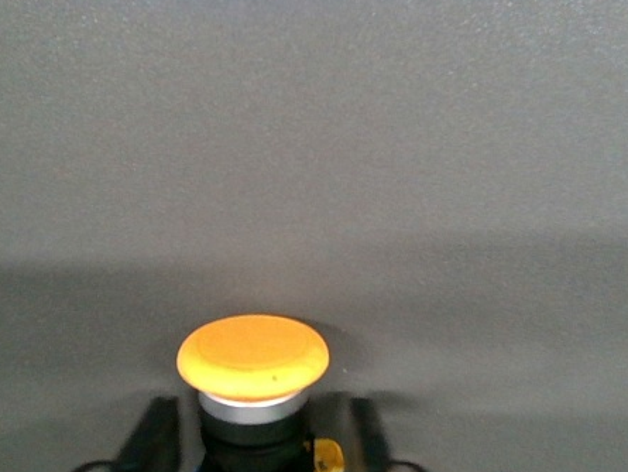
the depth at the yellow button located at 253,355?
Approximately 0.139 m.
Say which is more distant from the camera: the point at 254,423 or the point at 411,322.
The point at 411,322.
Is it the point at 538,447 or the point at 30,41 that's farther from the camera?
The point at 538,447.
